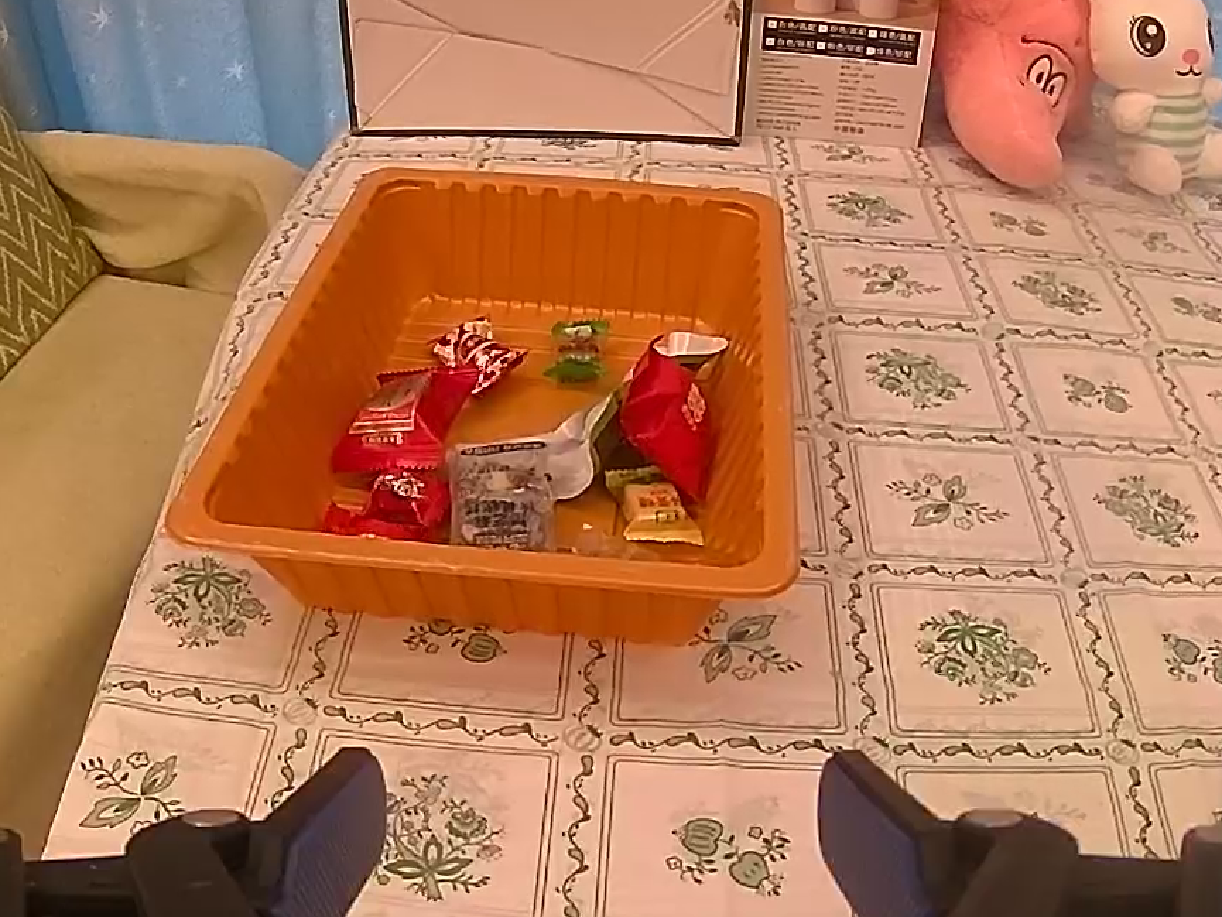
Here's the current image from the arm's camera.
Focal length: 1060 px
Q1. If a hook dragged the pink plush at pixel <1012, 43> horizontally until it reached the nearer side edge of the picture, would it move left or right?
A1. right

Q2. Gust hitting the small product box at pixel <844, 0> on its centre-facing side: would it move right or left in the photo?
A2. right

